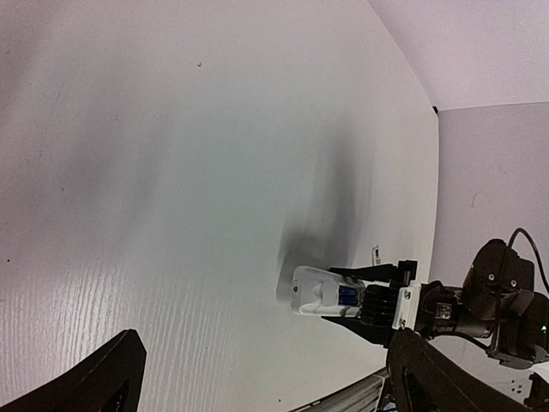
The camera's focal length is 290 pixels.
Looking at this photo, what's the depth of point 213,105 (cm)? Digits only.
23.2
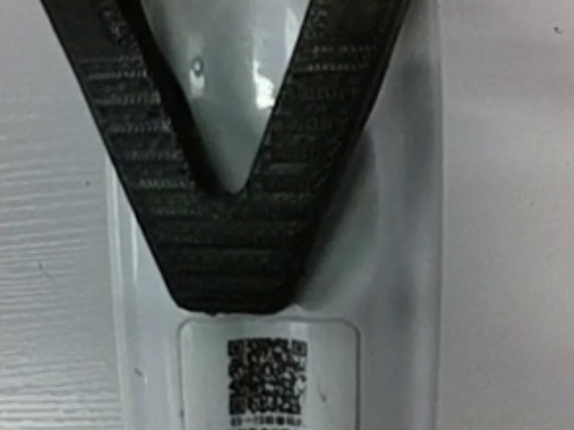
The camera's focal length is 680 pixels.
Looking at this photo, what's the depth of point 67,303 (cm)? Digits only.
25.9
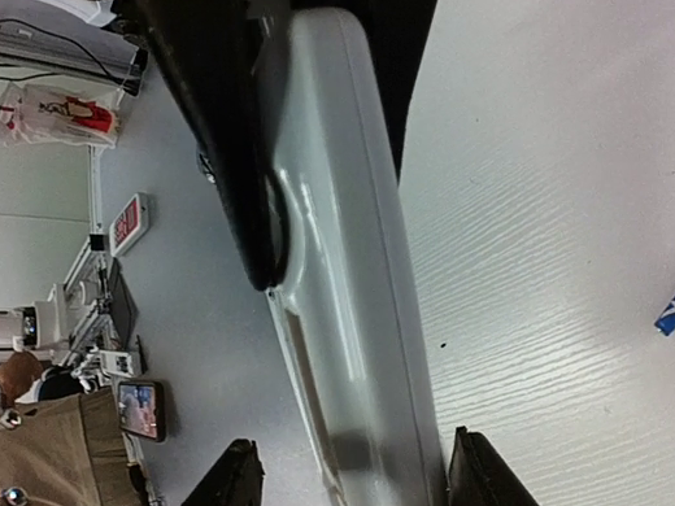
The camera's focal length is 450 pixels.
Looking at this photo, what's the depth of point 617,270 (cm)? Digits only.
20.2
